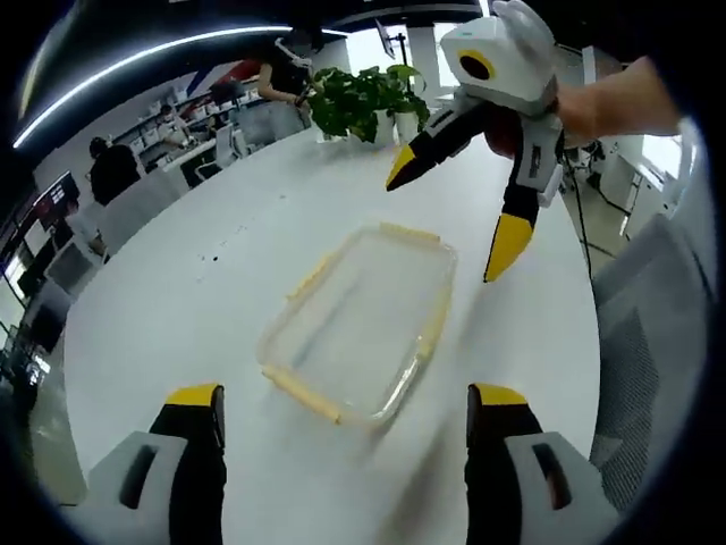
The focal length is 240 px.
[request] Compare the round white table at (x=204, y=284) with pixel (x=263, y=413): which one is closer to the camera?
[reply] pixel (x=263, y=413)
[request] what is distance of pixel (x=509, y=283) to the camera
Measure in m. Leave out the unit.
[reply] 0.259
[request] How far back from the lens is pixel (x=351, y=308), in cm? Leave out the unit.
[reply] 26.8
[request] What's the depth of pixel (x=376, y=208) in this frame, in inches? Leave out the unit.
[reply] 16.2
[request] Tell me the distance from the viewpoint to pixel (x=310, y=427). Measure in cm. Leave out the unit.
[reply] 17.8
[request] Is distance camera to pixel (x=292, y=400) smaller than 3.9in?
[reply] nope
